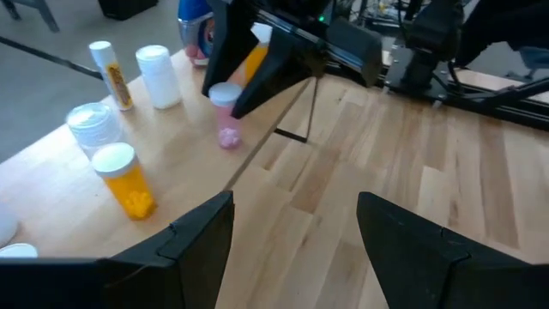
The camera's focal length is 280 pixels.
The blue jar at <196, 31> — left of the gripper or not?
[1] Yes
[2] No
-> [1] Yes
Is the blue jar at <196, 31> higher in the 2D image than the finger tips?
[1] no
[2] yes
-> [2] yes
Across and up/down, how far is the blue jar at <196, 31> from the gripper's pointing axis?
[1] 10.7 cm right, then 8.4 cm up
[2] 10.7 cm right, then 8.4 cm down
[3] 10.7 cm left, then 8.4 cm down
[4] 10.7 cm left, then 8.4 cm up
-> [4] 10.7 cm left, then 8.4 cm up
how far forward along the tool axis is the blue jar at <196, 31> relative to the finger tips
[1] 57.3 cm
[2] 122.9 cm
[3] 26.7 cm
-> [3] 26.7 cm
